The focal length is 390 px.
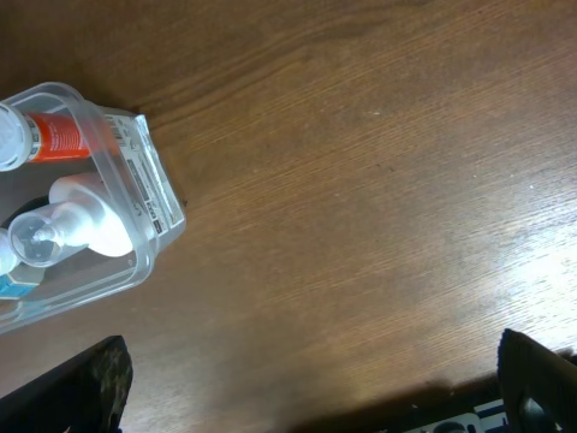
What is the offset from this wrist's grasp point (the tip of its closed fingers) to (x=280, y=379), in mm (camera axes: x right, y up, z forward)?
(-10, -120, 274)

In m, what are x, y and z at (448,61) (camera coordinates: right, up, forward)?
(0.123, 0.118, 0.293)

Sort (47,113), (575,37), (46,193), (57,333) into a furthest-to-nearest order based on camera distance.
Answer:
(57,333)
(46,193)
(575,37)
(47,113)

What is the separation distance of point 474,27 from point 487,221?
0.15 m

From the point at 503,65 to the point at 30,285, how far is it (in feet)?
1.42

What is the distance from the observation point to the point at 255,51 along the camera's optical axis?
30.8cm

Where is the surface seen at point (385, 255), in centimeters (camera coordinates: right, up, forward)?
(8.3, -3.3, 33.2)

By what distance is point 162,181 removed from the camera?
0.32 meters

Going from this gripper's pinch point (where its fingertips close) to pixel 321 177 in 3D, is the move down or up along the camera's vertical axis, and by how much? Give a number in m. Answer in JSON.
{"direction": "up", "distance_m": 0.067}

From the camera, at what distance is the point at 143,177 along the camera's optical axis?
29.4 cm

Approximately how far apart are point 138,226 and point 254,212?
0.11 metres

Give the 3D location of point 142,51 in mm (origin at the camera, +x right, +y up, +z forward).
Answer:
(-119, 135, 319)

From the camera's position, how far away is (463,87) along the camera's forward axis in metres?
0.30

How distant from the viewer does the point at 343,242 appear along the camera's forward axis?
333 millimetres

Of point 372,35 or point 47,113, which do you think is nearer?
point 47,113

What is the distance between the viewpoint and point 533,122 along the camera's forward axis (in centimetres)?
29.5

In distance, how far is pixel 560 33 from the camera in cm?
28.0

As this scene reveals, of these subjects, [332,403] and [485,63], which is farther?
[332,403]

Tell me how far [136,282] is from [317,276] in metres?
0.15

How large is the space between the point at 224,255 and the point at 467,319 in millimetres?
220

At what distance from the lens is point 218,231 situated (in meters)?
0.34

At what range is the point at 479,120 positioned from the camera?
300mm

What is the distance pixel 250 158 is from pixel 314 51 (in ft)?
0.32

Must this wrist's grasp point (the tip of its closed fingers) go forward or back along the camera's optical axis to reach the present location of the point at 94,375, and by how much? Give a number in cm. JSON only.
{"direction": "back", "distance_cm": 2.1}

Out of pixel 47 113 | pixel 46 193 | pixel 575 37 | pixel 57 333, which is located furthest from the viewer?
pixel 57 333

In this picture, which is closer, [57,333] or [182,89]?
[182,89]

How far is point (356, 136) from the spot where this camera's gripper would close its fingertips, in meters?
0.24
